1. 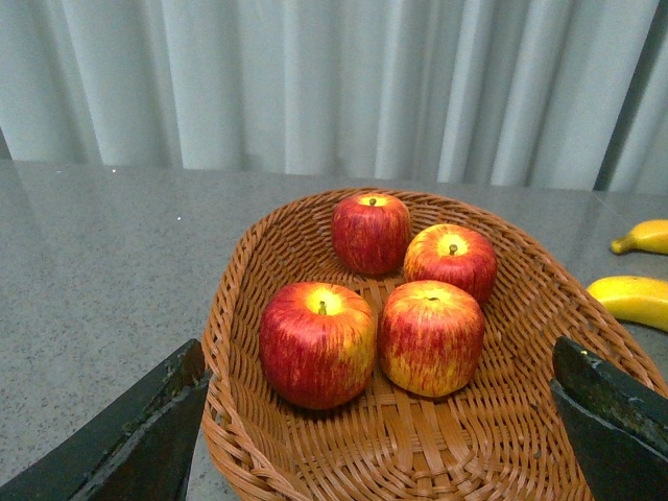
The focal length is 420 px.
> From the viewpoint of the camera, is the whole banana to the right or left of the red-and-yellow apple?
right
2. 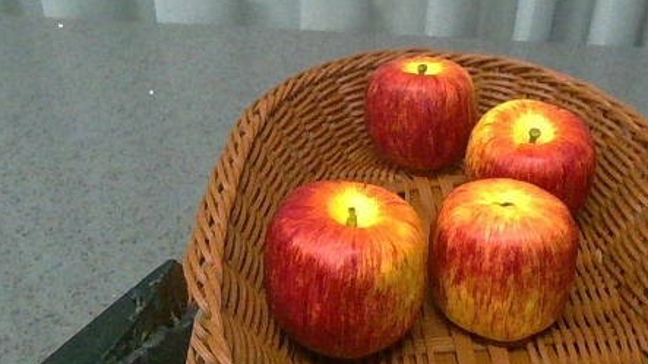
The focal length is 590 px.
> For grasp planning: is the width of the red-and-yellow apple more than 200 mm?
no
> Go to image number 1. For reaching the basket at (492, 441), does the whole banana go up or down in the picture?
down
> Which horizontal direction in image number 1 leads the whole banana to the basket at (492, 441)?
left
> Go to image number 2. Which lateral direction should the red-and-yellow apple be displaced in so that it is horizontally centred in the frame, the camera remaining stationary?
left
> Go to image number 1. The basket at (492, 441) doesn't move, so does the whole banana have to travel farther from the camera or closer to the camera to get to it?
closer
